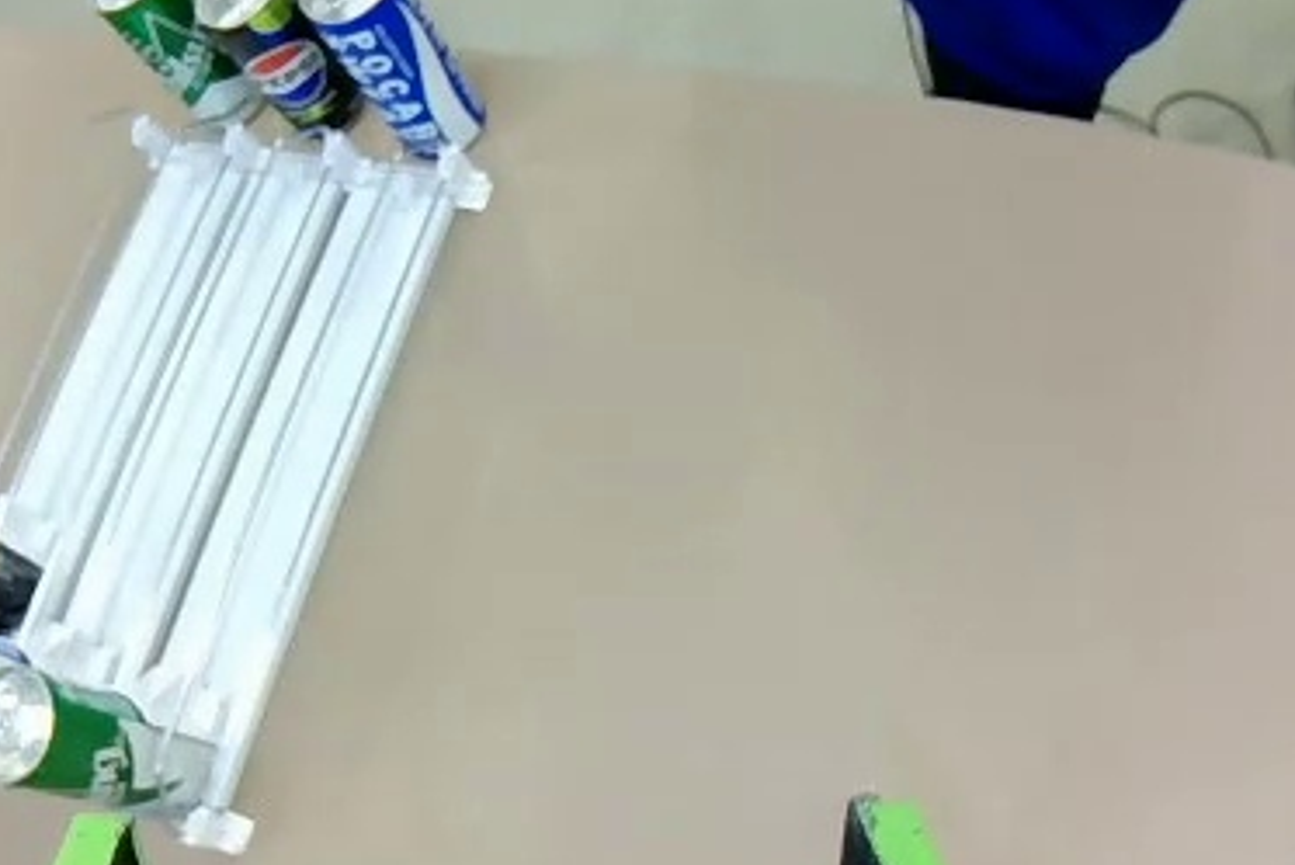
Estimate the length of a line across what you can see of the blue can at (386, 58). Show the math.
Physical span: about 4.6 cm
Edge pixels: (357, 78), (432, 28)
Span in the image = sqrt((432 - 357)^2 + (78 - 28)^2) = 90 px
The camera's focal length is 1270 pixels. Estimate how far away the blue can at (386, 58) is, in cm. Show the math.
Depth = focal length * physical span / span in the image = 1270 * 4.6 / 90 = 64.9 cm
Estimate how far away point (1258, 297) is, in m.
0.528
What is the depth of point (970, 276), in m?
0.579
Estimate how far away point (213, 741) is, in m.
0.608
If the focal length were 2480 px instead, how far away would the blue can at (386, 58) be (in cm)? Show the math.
Depth = focal length * physical span / span in the image = 2480 * 4.6 / 90 = 126.8 cm
